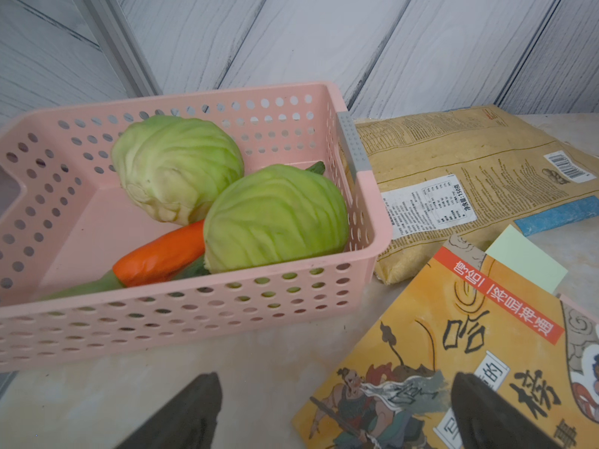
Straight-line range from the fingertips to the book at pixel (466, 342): 10.9 cm.
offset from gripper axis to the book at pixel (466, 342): Right 8.8 cm, down 4.0 cm.
